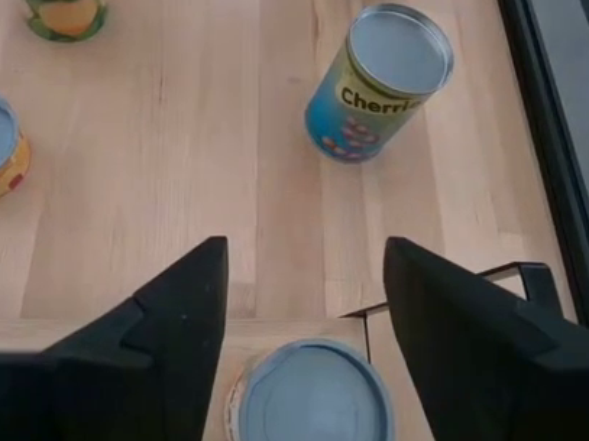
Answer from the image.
How far are the tips of the gripper jaws from the blue-lidded can? (Unit: metres)
0.108 m

